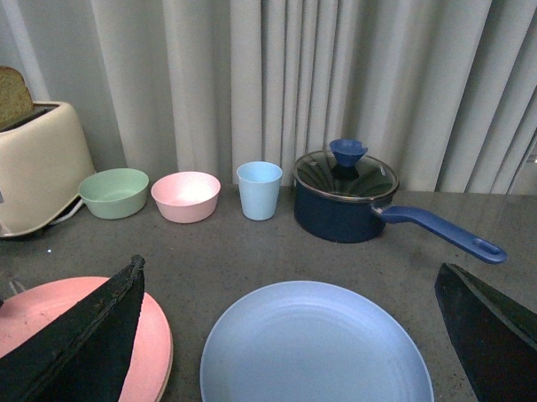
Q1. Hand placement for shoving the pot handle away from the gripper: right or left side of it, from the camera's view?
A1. Left

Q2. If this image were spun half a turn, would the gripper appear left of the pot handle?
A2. No

